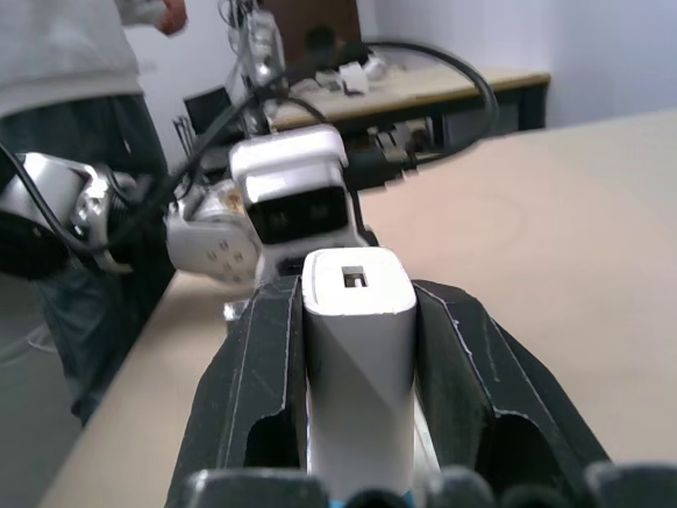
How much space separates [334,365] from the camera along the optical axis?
0.087 metres

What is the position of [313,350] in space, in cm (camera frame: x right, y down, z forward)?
(-0.5, 1.8, 8.7)

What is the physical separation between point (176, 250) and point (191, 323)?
63 mm

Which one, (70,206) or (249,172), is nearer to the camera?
(249,172)

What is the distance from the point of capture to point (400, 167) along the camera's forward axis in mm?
211

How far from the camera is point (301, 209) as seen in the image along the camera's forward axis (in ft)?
0.633

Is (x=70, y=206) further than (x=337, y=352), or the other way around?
(x=70, y=206)

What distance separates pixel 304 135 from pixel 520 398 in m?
0.146

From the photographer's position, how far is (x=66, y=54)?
87.0 centimetres

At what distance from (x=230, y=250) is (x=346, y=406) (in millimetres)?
223

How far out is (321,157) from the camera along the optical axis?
7.15 inches

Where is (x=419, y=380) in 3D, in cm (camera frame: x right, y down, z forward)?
(1.5, 2.4, 8.8)

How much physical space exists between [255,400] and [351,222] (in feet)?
0.522

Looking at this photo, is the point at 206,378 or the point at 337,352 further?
the point at 337,352

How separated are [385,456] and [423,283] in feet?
0.125

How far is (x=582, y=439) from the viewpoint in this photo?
2.37 inches

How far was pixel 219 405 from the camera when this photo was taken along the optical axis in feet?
0.200

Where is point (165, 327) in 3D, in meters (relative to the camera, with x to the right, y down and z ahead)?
(-0.129, 0.055, 0.338)

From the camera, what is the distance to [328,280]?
93 mm

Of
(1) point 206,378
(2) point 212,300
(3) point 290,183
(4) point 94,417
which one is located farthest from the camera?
(2) point 212,300

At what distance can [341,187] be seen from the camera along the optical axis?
18.6 centimetres

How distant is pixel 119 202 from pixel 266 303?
0.264 metres

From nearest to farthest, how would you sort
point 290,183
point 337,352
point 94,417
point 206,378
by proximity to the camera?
point 206,378 < point 337,352 < point 290,183 < point 94,417
